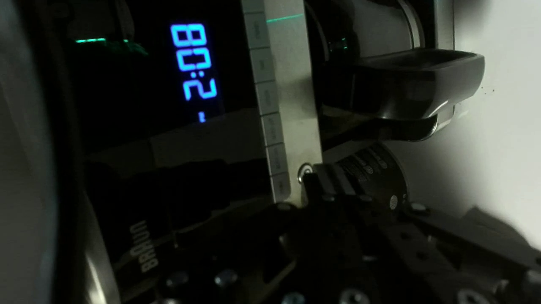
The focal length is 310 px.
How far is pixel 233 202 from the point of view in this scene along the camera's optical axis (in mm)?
156

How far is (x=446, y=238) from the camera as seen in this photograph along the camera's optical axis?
10.9 centimetres

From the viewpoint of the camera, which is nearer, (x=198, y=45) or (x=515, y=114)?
(x=198, y=45)

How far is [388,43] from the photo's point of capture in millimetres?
259

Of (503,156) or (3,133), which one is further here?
(503,156)

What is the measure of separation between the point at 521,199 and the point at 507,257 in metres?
0.308

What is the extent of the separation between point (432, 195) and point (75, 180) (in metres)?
0.400

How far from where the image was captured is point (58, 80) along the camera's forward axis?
10.8cm

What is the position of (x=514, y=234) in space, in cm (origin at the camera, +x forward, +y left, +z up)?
(35.1, -27.3, -9.2)

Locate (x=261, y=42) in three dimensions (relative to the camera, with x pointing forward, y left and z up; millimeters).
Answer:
(155, 5, 55)

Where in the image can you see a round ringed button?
(304, 170)

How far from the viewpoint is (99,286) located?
4.66 inches

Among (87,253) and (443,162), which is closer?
(87,253)

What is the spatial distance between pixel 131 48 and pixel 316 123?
0.111 m

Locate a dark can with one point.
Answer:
(376, 177)

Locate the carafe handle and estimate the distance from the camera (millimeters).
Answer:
(406, 84), 189 millimeters

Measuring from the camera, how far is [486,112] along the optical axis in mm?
328

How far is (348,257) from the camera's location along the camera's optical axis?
8.8 centimetres

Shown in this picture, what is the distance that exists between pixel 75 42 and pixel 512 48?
1.164ft

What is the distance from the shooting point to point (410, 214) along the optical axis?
12.0cm
